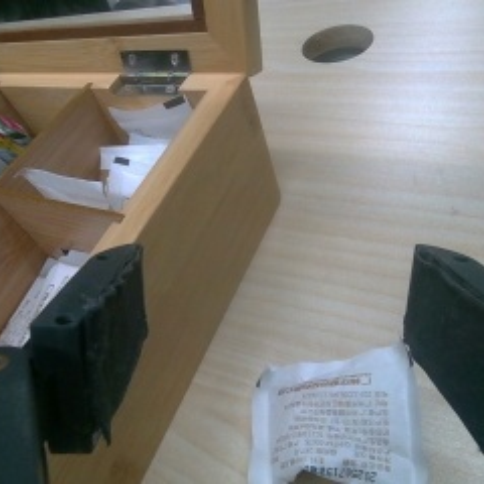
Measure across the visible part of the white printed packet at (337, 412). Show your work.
True size ≈ 5.6 cm
Opposite edges: (253, 412), (416, 412)
Size in pixels = 416 − 253 = 163 px
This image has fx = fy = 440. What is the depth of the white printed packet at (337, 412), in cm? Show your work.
Distance from the camera = focal length × true size / size in pixels = 440 × 5.6 / 163 = 15.1 cm
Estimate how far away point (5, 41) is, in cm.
23.4
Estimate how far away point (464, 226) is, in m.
0.194
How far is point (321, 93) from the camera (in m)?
0.281
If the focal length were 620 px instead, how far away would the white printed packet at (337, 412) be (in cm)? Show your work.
Distance from the camera = focal length × true size / size in pixels = 620 × 5.6 / 163 = 21.3 cm
